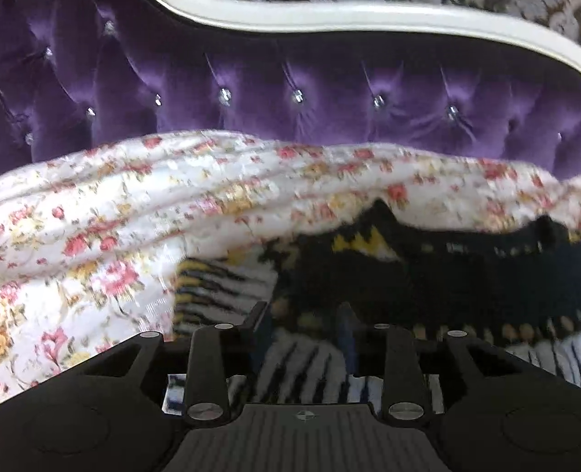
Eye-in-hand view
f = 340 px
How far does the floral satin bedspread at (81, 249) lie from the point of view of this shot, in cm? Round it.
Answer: 23
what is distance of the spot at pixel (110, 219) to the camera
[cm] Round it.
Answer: 26
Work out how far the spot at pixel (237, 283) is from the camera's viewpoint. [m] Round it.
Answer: 0.19
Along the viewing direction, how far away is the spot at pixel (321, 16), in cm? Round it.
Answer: 35
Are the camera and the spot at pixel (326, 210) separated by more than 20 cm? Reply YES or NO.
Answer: YES
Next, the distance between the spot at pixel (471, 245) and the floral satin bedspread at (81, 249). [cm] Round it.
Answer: 31
